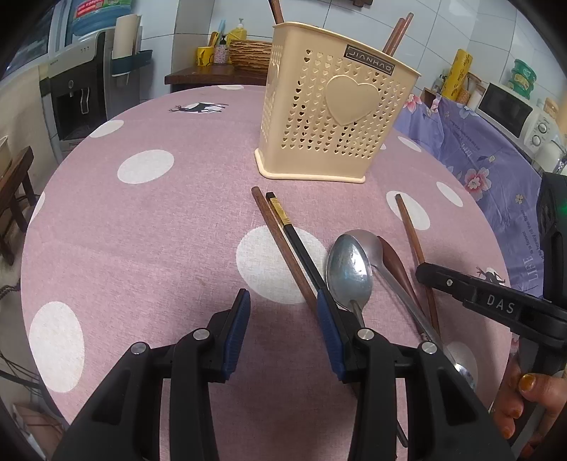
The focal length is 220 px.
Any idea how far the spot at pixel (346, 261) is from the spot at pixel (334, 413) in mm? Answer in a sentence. The spot at pixel (334, 413) lies at a distance from the spot at pixel (346, 261) of about 103 millimetres.
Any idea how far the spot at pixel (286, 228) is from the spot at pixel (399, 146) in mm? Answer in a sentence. The spot at pixel (399, 146) lies at a distance from the spot at pixel (286, 228) of about 399 millimetres.
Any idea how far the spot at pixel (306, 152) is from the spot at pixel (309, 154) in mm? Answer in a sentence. The spot at pixel (309, 154) lies at a distance from the spot at pixel (306, 152) of about 5 millimetres.
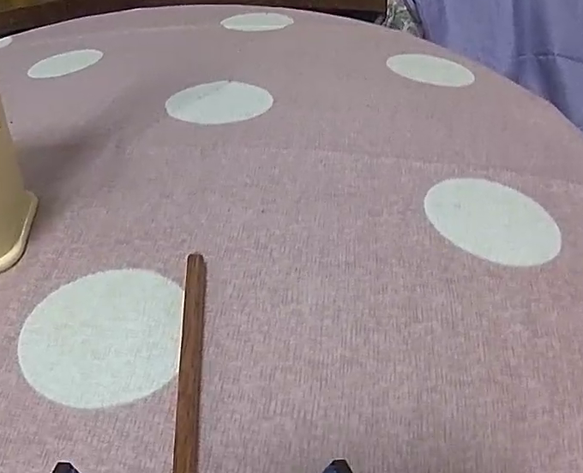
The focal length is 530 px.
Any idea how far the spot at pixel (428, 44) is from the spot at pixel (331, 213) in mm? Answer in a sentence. The spot at pixel (331, 213) lies at a distance from the spot at pixel (428, 44) of about 295 millimetres.
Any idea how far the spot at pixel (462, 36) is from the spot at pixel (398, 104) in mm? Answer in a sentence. The spot at pixel (398, 104) lies at a distance from the spot at pixel (462, 36) of about 383 millimetres.
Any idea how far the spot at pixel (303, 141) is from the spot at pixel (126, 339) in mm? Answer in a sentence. The spot at pixel (126, 339) lies at a distance from the spot at pixel (303, 141) of about 164 millimetres.
